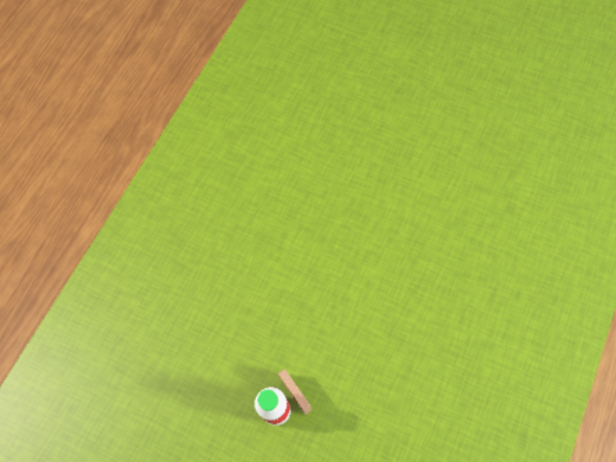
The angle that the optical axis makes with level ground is 66°.
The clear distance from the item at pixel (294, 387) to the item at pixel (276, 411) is 0.011 m.
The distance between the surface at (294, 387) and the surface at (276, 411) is 0.067 m.
